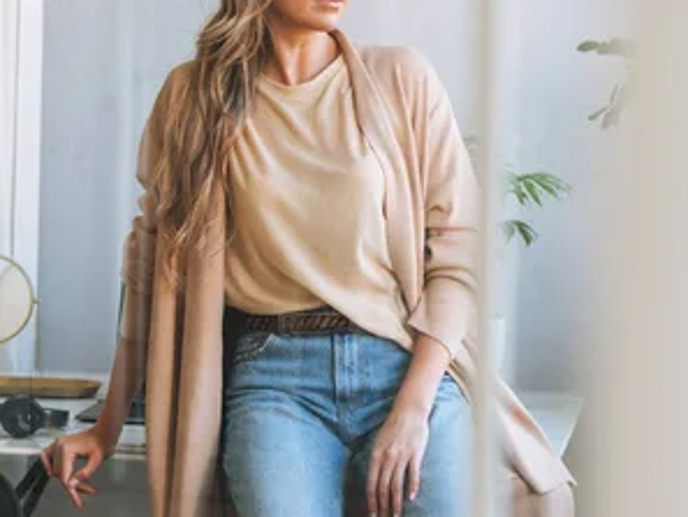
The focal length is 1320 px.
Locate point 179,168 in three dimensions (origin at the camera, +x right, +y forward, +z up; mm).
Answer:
(-158, 1261, 87)

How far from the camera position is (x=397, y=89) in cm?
124

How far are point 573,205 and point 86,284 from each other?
618 mm

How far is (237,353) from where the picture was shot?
1.19 m

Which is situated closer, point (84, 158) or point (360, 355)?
point (360, 355)

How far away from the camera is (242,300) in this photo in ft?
3.89

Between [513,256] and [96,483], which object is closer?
[513,256]

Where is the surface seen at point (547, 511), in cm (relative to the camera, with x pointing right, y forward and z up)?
(15, 100, -19)

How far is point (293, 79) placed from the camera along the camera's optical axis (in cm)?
126

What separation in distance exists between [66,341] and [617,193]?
57.9 inches

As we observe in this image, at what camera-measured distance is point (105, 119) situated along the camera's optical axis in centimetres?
163

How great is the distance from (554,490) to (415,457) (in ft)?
0.49

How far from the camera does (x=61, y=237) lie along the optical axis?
1652mm

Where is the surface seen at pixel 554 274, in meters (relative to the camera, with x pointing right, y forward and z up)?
(0.24, 1.48, -0.02)

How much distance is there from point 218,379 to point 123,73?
1.78ft

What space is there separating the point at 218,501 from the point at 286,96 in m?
0.39

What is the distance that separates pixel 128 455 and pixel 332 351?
14.3 inches

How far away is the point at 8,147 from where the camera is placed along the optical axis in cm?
162

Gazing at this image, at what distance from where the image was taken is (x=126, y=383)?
4.33 feet

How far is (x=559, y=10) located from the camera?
5.06 ft

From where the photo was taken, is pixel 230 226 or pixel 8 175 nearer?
pixel 230 226
